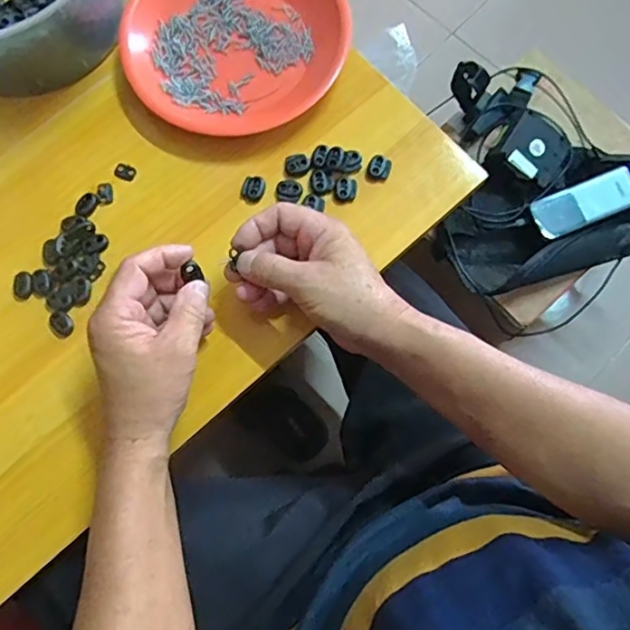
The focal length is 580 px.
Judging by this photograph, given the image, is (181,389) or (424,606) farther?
(181,389)

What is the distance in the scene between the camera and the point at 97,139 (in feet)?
1.675

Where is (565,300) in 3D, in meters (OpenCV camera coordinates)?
(0.437, -0.026, 1.006)

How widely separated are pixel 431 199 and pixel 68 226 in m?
0.304

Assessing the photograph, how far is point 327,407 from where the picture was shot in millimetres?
963

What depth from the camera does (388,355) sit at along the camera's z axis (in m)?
0.403

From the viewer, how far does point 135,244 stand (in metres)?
0.485

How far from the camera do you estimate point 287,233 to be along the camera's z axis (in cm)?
42.5

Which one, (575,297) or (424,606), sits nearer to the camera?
(424,606)

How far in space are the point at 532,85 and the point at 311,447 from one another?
634 mm

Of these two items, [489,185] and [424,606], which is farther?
[489,185]

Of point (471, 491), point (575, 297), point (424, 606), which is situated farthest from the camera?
point (575, 297)

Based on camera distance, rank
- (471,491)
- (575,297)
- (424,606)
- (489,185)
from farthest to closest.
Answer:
(575,297)
(489,185)
(471,491)
(424,606)

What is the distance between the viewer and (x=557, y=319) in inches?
40.19

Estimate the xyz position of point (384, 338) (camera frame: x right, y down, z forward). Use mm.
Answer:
(47, 16, 390)

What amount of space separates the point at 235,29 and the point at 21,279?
28.9cm

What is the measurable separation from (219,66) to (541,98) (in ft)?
1.690

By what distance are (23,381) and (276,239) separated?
0.779ft

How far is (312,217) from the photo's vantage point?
41.3 centimetres

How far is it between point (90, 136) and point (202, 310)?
22.4 cm

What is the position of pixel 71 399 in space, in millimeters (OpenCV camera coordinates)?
(-194, 67, 459)

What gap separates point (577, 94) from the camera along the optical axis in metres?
0.801

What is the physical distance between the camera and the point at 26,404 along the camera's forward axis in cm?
46.1
